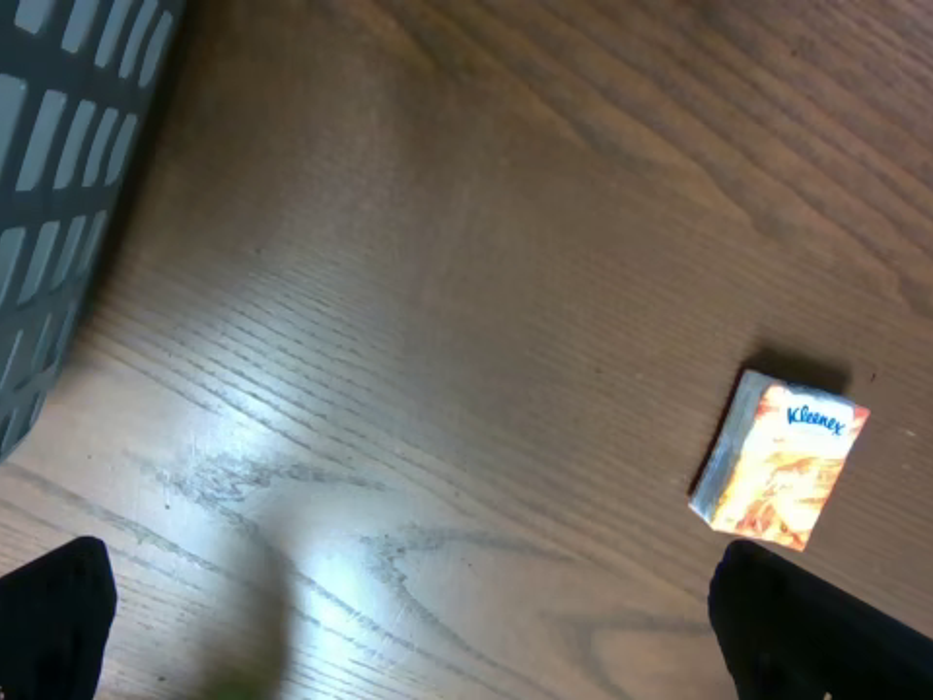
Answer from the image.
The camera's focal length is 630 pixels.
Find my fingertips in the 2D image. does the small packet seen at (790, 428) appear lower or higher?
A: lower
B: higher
B: higher
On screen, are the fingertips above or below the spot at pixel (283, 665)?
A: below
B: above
B: above
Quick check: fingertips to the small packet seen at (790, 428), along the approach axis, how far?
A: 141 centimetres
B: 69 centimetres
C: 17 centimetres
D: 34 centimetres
C: 17 centimetres
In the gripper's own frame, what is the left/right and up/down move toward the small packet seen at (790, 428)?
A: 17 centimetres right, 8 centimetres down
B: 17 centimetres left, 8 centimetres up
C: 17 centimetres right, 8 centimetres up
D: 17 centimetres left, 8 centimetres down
A: 17 centimetres right, 8 centimetres down
